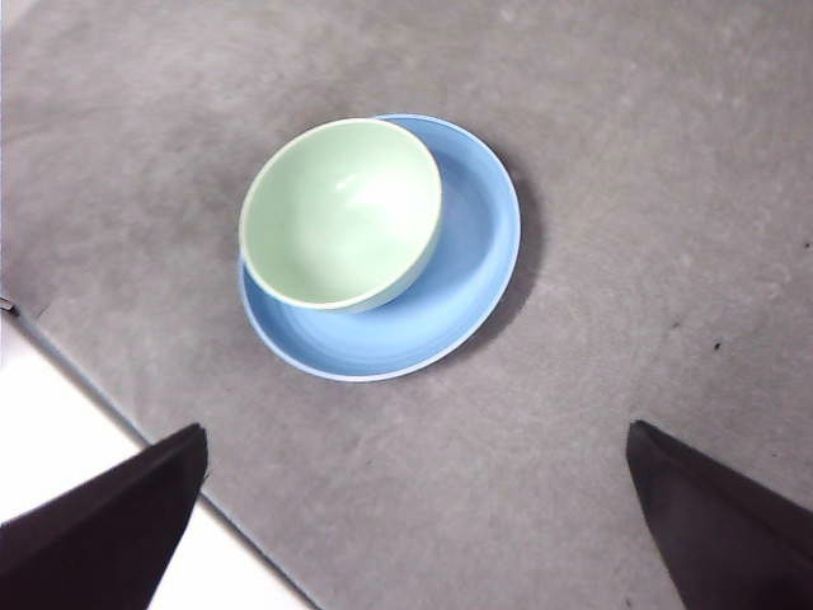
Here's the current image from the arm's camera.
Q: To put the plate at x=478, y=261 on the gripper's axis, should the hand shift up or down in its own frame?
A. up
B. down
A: B
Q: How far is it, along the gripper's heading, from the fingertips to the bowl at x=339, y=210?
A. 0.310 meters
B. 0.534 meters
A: A
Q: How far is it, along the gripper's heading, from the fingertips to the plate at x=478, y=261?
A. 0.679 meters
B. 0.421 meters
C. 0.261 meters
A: C
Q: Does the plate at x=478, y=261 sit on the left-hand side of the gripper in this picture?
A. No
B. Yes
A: A
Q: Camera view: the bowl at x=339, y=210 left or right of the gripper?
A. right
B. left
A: B
